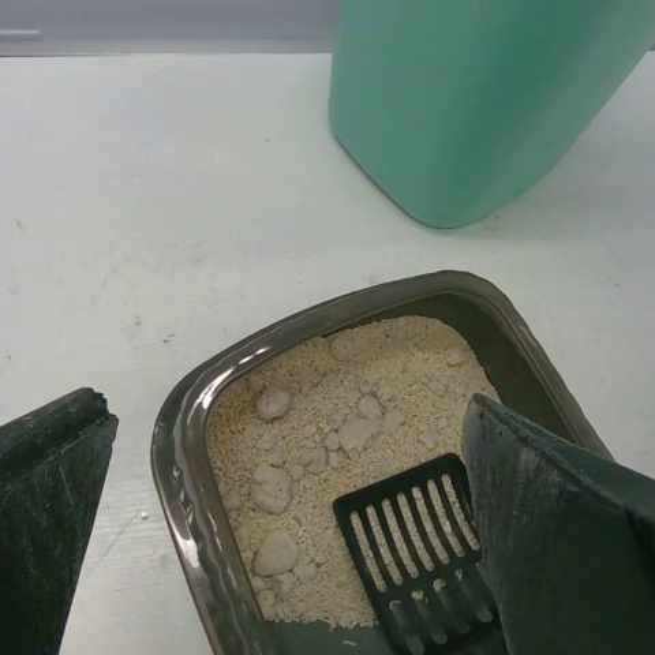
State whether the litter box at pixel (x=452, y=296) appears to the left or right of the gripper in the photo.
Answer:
Right.
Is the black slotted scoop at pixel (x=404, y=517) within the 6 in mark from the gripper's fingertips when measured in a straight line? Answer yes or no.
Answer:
No.
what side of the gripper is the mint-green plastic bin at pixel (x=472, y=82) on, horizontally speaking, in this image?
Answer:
Right.
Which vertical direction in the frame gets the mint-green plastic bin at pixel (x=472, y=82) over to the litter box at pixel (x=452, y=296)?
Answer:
Down.
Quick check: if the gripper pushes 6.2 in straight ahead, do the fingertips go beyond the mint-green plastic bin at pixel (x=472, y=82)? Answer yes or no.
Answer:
No.
